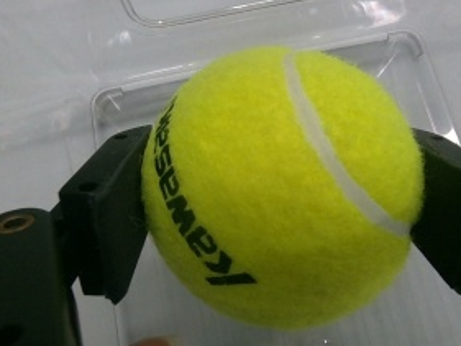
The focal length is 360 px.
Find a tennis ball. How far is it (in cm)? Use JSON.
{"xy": [282, 161], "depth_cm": 6.9}
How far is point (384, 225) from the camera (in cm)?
7.5
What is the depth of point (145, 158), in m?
0.092
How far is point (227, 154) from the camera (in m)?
0.072
